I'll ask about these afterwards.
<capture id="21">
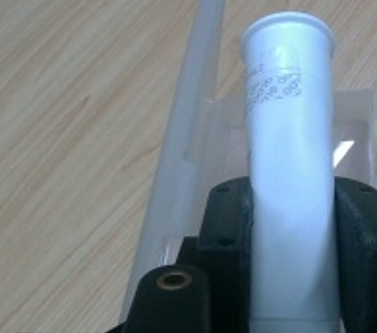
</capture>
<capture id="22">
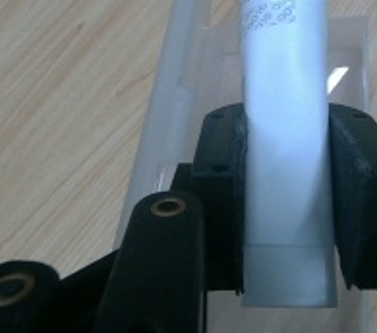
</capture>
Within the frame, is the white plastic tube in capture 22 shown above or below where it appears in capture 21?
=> above
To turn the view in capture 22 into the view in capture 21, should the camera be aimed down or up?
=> up
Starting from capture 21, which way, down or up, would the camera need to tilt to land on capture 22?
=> down
